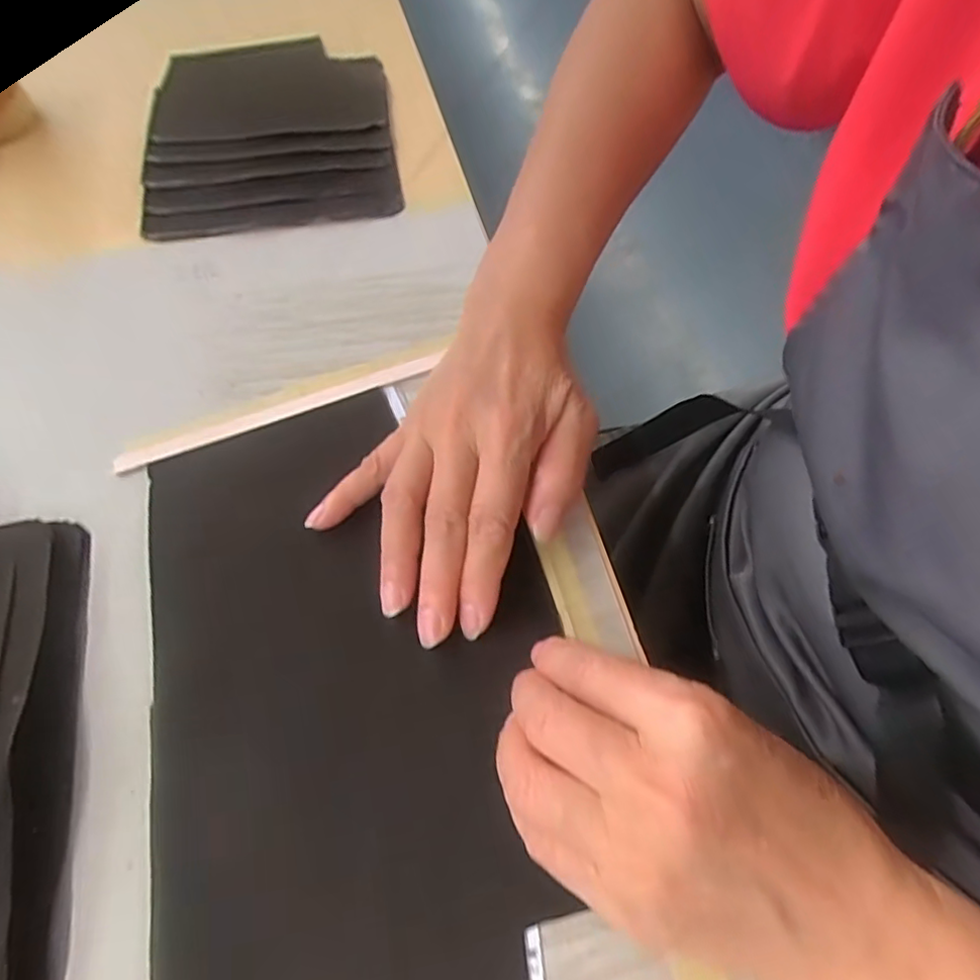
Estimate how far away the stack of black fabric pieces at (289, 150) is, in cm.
46.1
